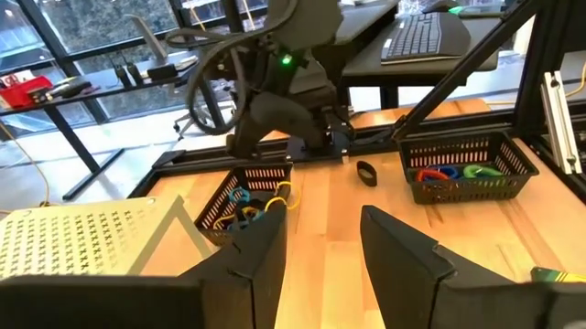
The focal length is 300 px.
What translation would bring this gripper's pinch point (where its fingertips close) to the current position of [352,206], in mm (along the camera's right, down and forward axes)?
(78, 42, 347)

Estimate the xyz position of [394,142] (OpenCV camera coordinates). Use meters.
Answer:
(0.181, -0.046, 0.544)

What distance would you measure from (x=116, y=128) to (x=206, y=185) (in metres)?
3.495

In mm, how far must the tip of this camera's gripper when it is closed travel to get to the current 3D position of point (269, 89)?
261

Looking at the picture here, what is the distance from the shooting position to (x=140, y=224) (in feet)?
0.929

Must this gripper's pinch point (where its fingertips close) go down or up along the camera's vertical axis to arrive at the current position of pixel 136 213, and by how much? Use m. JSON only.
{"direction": "down", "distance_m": 0.028}

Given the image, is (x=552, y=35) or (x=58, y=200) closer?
(x=552, y=35)

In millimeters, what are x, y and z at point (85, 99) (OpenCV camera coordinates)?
(-1322, -430, 1846)

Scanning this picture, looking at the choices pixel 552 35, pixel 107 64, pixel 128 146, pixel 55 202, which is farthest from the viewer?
pixel 107 64

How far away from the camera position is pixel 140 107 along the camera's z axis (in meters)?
3.433

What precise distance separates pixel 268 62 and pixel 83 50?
3.849 metres

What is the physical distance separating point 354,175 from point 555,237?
0.274 meters

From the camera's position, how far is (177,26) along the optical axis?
3.065m

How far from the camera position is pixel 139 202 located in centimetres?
31.4

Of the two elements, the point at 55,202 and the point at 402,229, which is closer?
the point at 402,229

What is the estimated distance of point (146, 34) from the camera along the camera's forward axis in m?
2.391

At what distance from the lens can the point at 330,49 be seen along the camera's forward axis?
78.3cm

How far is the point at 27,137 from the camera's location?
3731 millimetres

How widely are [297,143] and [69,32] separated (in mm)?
3736

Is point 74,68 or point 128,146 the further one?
point 74,68

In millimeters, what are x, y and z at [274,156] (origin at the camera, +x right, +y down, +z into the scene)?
(-43, -21, 598)

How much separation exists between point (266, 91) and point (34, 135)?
4.725m

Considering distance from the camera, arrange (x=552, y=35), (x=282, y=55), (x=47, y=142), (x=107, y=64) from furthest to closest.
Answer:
(x=47, y=142) → (x=107, y=64) → (x=552, y=35) → (x=282, y=55)

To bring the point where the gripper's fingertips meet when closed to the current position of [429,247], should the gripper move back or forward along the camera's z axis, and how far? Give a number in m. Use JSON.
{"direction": "back", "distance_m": 0.037}

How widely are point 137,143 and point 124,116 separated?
2.571 ft

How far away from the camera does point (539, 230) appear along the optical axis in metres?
0.356

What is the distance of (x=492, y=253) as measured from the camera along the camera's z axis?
34.4 cm
